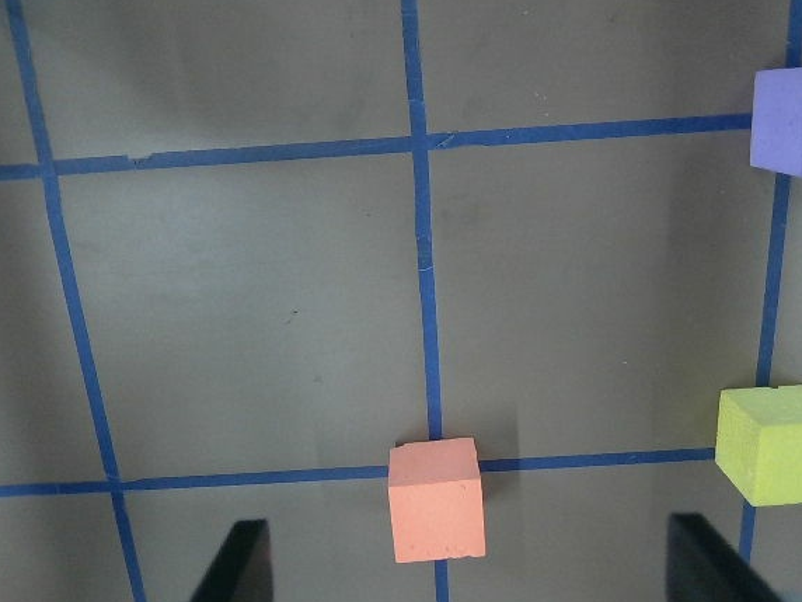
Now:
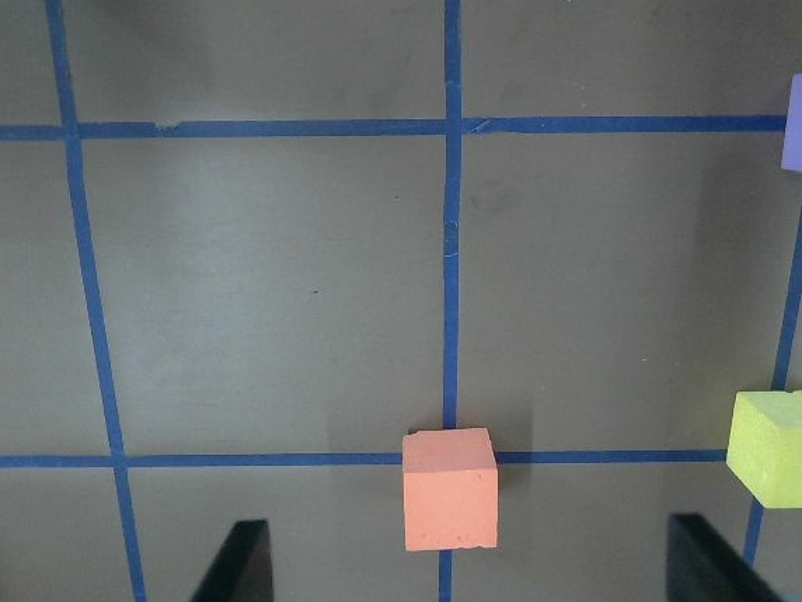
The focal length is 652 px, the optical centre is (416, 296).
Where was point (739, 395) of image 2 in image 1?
[723, 393]
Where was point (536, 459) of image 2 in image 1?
[524, 466]
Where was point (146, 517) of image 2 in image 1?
[144, 539]
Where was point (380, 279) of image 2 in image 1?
[358, 297]
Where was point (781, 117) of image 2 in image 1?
[746, 115]
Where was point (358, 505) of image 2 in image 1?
[350, 519]
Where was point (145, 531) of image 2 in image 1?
[144, 553]
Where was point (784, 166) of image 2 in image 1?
[753, 164]
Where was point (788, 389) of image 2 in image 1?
[773, 385]
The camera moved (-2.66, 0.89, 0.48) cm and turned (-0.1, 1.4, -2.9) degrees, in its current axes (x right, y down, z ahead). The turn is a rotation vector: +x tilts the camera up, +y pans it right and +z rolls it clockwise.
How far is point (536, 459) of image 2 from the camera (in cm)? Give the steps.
Same point in image 1: (524, 466)
Lens distortion: small
With the camera's turn undone = (524, 466) rotated by (0.1, -1.4, 2.9) degrees = (499, 469)
Disparity in x = 499 − 536 = -37 px
Pixels from centre = 499 − 416 = 83 px
Depth = (focal length × move right − pixels from centre × move ahead) ÷ disparity = (652 × (-2.66) − 83 × 0.48) ÷ (-37) = (-1734.32 − 39.84) ÷ (-37) = -1774.16 ÷ (-37) = 48.0 cm
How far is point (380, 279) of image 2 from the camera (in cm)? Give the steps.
Same point in image 1: (358, 297)
Lens distortion: small
With the camera's turn undone = (358, 297) rotated by (0.1, -1.4, 2.9) degrees = (342, 293)
Disparity in x = 342 − 380 = -38 px
Pixels from centre = 342 − 416 = -74 px
Depth = (focal length × move right − pixels from centre × move ahead) ÷ disparity = (652 × (-2.66) − (-74) × 0.48) ÷ (-38) = (-1734.32 − (-35.52)) ÷ (-38) = -1698.8 ÷ (-38) = 44.7 cm
